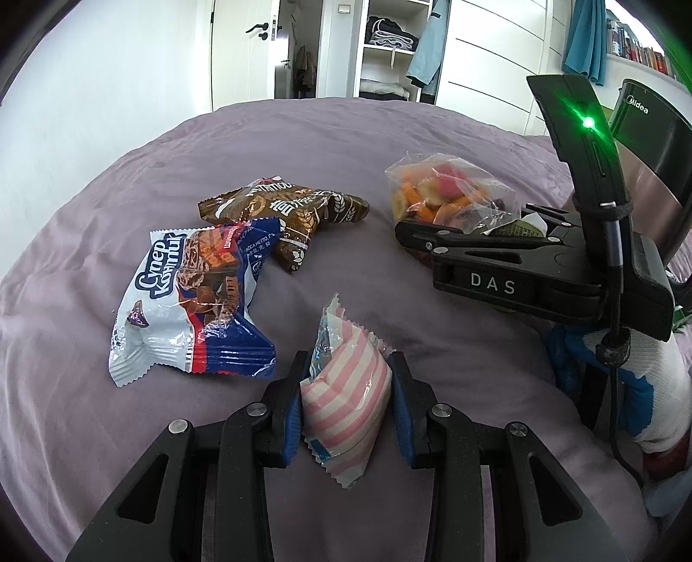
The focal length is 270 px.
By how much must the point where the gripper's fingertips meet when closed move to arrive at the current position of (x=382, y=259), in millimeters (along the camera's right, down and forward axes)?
(19, -53, 10)

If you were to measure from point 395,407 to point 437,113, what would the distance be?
74.7 centimetres

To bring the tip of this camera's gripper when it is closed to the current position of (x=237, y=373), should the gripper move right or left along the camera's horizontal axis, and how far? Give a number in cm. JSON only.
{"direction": "left", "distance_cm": 4.0}

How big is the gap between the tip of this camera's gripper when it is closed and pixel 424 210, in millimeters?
91

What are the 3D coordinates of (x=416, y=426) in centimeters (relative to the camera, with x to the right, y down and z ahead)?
(2.1, 4.0, 7.1)

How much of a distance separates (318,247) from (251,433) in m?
0.10

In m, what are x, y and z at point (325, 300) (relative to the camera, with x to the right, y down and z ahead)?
(-0.010, 0.003, 0.121)

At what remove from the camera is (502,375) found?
0.333ft

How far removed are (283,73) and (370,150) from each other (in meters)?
3.17

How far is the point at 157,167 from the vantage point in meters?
0.21

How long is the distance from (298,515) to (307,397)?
0.144ft

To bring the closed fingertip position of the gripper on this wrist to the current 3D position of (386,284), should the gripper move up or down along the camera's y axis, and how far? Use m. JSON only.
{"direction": "up", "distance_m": 0.039}

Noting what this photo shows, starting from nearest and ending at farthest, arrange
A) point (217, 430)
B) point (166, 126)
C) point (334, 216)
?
1. point (217, 430)
2. point (334, 216)
3. point (166, 126)

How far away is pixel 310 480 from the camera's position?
0.08 metres

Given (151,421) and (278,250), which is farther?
(278,250)

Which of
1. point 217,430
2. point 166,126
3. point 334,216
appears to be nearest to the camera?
point 217,430

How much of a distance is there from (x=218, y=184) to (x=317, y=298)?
138 millimetres

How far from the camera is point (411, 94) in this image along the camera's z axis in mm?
1091

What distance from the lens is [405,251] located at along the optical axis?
145mm

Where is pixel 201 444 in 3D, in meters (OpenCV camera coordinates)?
(-0.044, 0.045, 0.062)

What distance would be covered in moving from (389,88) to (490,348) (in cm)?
149.7

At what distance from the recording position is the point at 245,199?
143 millimetres

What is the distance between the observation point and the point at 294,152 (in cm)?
22.6

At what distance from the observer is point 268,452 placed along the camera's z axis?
62 millimetres

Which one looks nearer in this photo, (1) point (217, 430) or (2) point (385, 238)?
(1) point (217, 430)

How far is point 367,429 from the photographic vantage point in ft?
0.27
